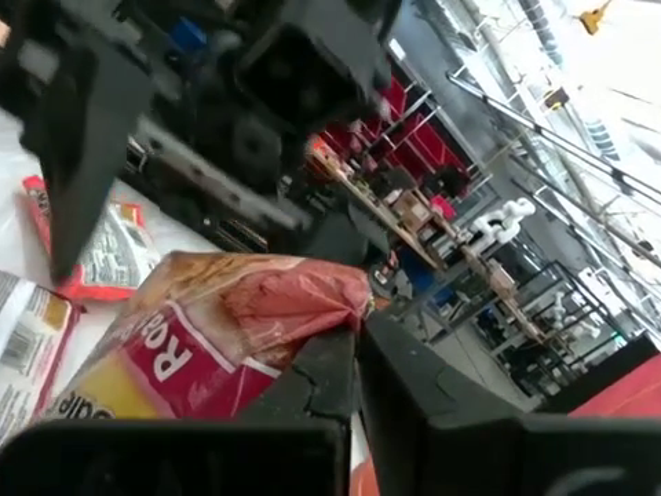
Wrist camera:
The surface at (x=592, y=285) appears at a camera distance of 4.696 m.
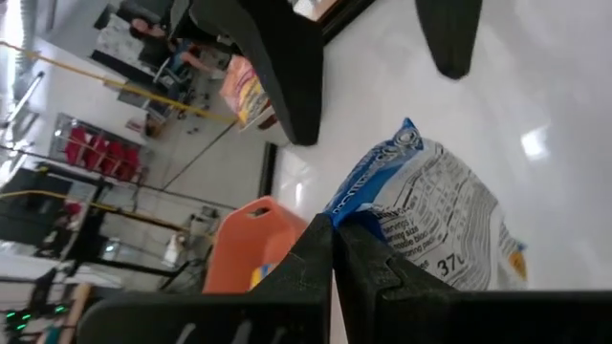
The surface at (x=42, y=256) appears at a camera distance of 2.285 m.
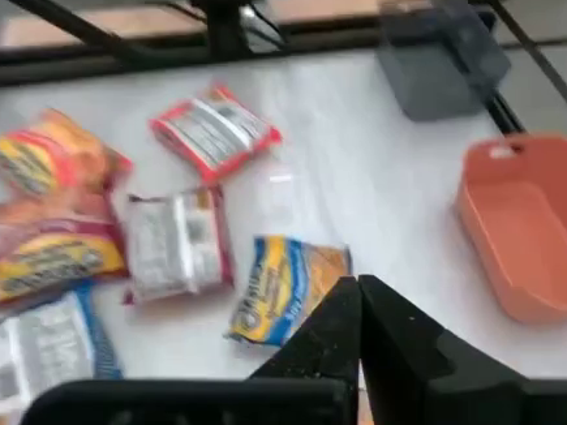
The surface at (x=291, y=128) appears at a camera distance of 0.581 m.
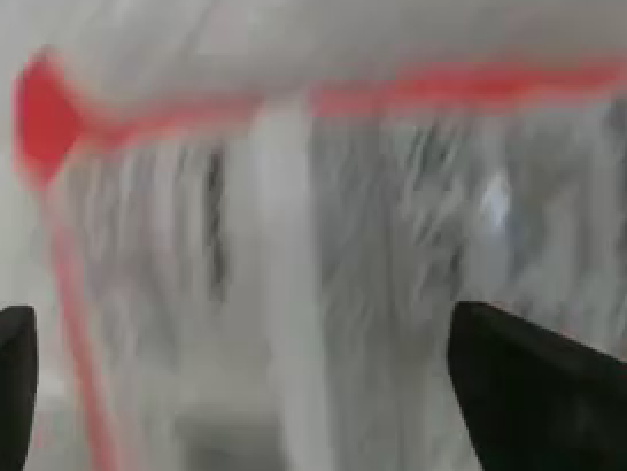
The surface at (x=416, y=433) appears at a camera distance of 0.130 m.
